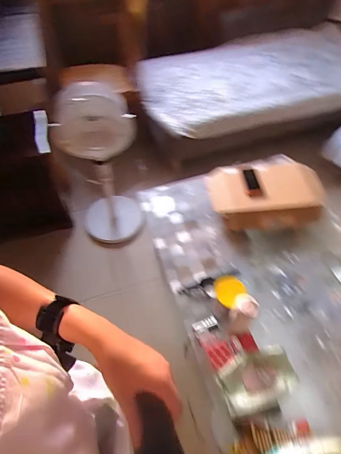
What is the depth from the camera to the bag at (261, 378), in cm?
86.9
